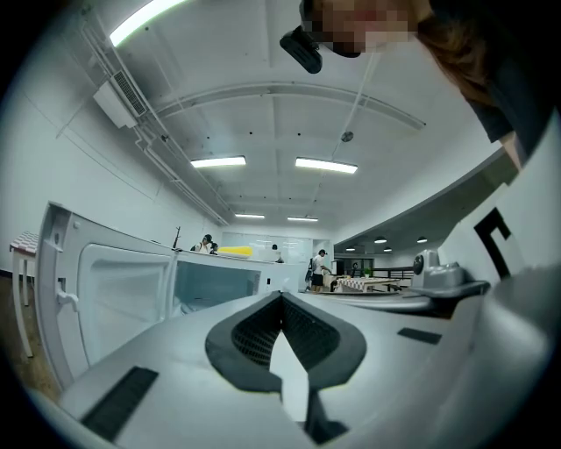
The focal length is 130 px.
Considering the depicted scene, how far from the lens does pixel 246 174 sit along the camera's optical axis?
359.6 centimetres

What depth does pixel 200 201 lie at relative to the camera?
3683mm

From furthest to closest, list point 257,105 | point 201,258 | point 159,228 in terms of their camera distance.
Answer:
point 159,228
point 257,105
point 201,258

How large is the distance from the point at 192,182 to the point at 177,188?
45.6 centimetres

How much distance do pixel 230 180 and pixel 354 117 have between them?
3.57 metres

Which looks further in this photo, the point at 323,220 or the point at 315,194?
the point at 323,220

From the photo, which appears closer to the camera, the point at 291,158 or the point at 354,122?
the point at 354,122

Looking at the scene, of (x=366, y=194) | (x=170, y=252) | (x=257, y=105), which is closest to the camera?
(x=170, y=252)

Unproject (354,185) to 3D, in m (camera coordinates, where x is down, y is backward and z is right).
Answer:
(-1.161, -3.544, 2.202)

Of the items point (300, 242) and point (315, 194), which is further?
point (300, 242)

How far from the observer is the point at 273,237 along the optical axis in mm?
5267

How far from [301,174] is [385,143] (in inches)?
84.02

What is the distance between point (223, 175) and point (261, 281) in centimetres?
396.3

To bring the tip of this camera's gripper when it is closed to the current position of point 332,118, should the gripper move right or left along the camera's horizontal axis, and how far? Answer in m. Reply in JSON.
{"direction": "right", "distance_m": 0.938}

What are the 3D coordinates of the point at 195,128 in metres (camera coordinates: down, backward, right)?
(-2.027, -2.128, -1.799)

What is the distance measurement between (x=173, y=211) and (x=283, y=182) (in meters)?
3.21

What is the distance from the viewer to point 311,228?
17.437 feet

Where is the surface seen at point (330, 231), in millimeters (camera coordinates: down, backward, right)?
(310, -5230, 2038)

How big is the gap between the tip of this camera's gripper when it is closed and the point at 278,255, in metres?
0.43

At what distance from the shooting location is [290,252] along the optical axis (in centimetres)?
502.0

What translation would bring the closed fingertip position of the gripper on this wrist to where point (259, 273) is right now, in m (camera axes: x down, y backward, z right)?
(0.115, -0.327, -0.082)

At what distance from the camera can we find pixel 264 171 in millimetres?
3427

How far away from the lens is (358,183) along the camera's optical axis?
3.43 m

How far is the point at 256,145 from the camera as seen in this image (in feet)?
8.65

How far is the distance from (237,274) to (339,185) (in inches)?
151.77

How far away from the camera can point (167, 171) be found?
95.51 inches

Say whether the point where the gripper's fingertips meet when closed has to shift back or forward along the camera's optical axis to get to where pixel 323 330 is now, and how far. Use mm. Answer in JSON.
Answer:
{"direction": "back", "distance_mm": 50}
